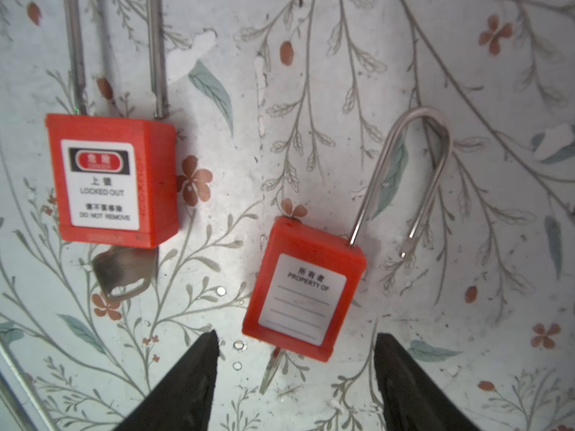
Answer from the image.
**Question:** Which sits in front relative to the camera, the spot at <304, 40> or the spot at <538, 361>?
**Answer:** The spot at <304, 40>

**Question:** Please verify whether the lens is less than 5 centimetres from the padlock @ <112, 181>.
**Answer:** No

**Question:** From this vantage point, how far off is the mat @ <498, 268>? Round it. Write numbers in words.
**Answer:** Eleven centimetres

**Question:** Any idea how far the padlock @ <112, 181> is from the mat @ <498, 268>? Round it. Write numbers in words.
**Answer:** Sixteen centimetres

